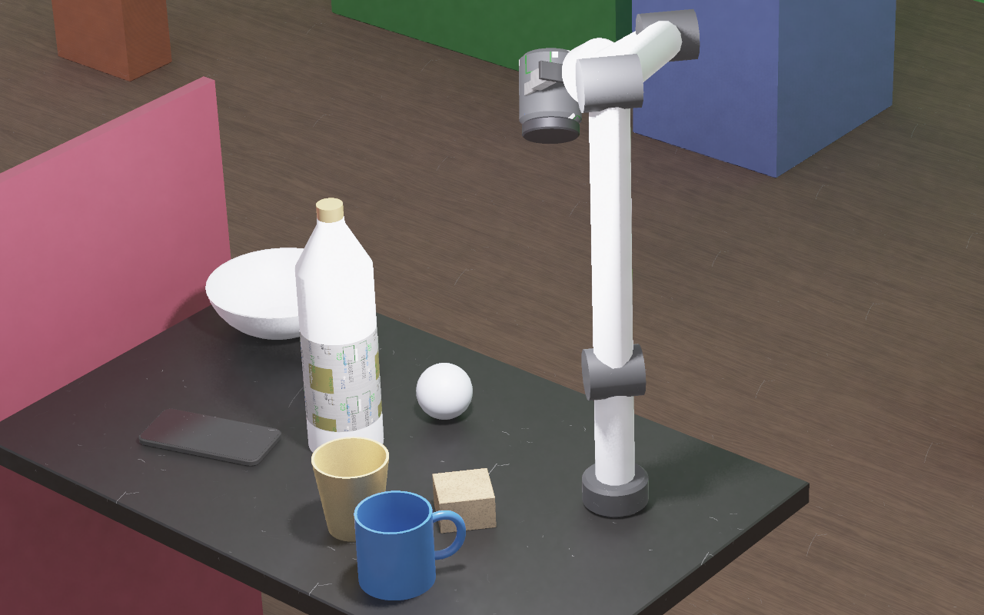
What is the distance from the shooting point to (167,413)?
10.972 ft

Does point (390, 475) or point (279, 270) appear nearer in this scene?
point (390, 475)

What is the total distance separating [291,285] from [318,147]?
1836mm

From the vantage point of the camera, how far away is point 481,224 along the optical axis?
5.100 metres

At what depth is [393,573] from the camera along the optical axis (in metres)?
2.989

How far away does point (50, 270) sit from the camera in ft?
11.395

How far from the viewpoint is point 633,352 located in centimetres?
306.0

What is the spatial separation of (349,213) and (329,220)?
2.029m

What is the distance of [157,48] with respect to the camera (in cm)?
572.8

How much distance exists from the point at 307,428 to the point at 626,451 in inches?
15.60

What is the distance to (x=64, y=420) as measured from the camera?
11.005ft

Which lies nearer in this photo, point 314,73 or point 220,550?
point 220,550

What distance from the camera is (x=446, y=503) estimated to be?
3096mm

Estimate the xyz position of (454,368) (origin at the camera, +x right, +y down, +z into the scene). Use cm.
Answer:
(-4.4, 7.2, 330.2)

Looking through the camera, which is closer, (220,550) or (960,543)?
(220,550)

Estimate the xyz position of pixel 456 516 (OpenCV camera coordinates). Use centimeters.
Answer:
(-3.8, 22.4, 302.0)

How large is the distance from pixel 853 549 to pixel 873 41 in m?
1.480

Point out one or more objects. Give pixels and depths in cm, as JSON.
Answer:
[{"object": "bowl", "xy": [258, 293], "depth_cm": 358.1}, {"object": "mug", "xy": [400, 544], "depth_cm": 297.2}]
